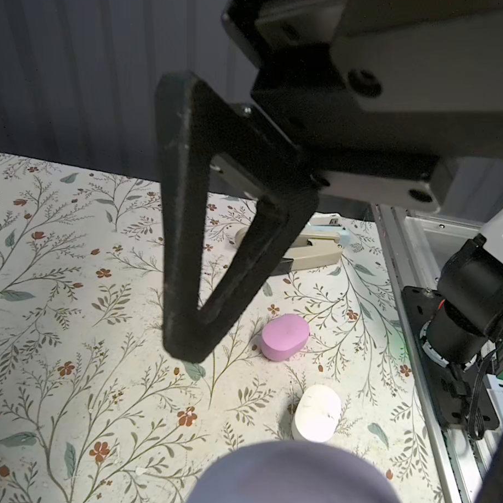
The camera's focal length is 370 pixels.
Do you know how wide the pink case at (283,338) is?
A: 6.1 cm
B: 11.5 cm

A

